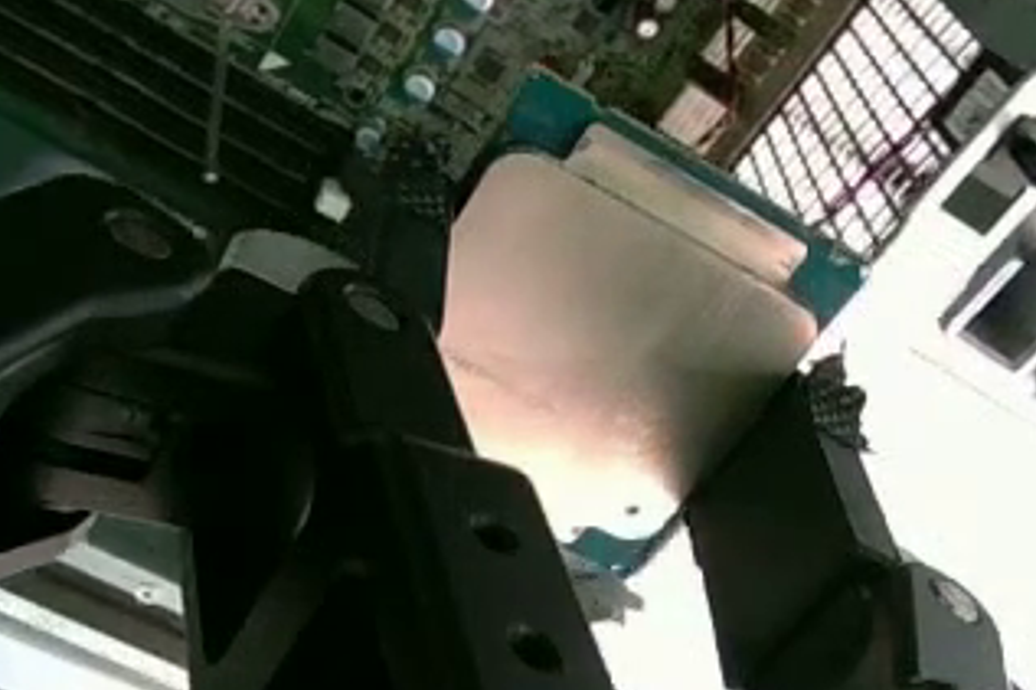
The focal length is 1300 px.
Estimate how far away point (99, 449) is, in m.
0.102
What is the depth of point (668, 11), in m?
0.333
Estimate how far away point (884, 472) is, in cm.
44.5
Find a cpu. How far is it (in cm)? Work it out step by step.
Position in the image: (606, 309)
Edges: (452, 225), (754, 421)
Apparent size = √((754 − 452)² + (421 − 225)²) = 360 px
Real size ≈ 4.2 cm
Distance = focal length × real size / apparent size = 1300 × 4.2 / 360 = 15.2 cm
